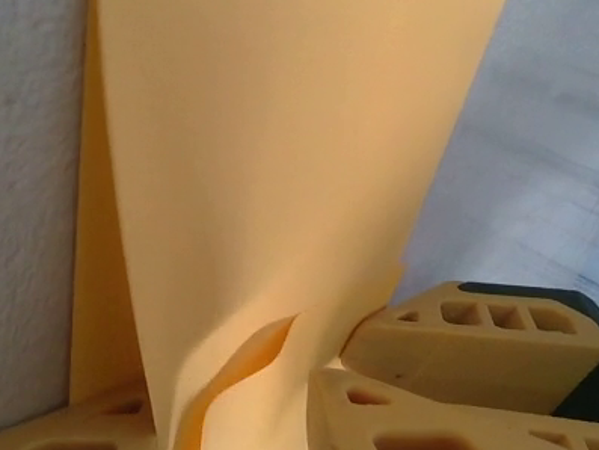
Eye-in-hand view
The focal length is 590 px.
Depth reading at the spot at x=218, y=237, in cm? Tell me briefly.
Estimated at 8.7 centimetres.

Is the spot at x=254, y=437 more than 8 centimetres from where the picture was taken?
Yes

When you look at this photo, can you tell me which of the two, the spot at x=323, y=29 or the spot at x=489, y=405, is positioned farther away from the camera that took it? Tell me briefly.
Looks like the spot at x=489, y=405.

